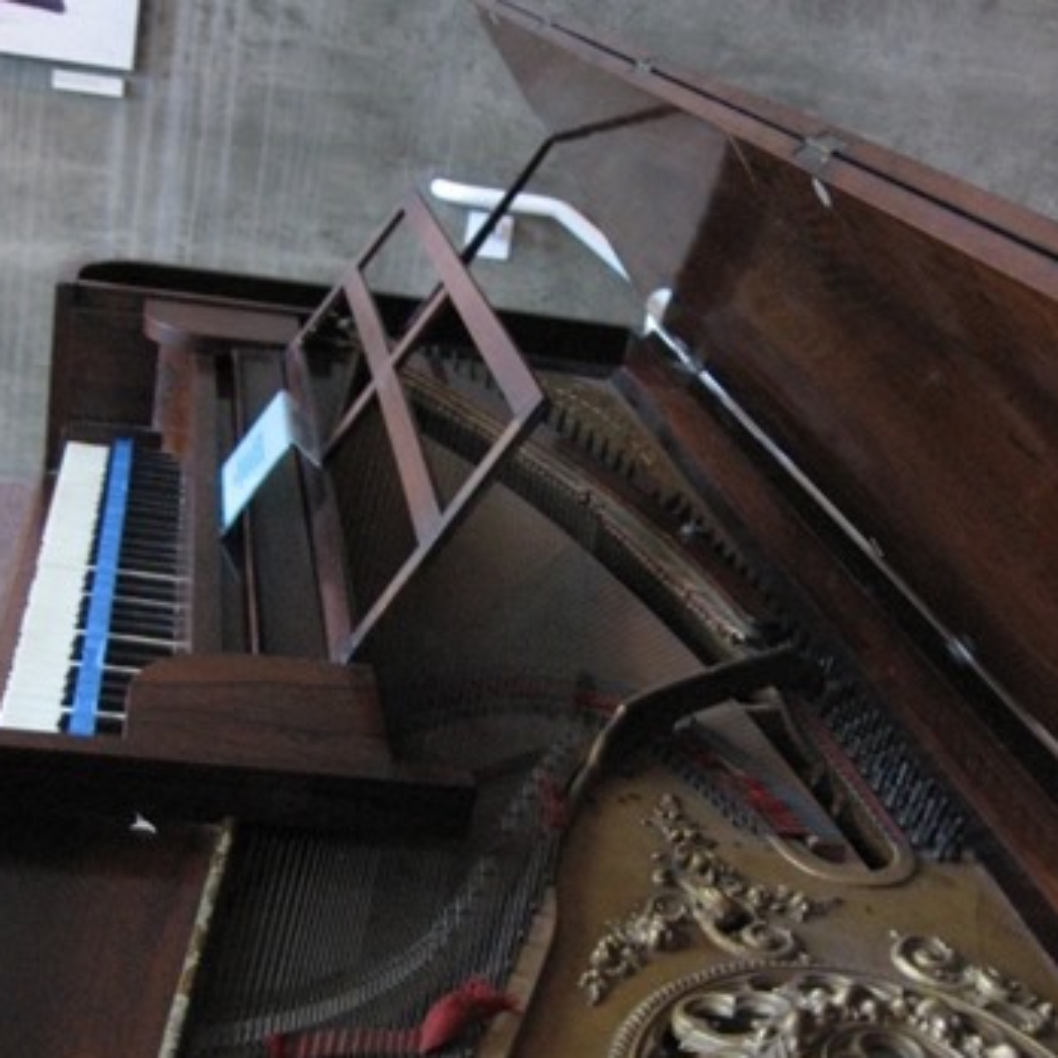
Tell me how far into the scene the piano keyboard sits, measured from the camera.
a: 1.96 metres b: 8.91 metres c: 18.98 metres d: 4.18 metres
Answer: d
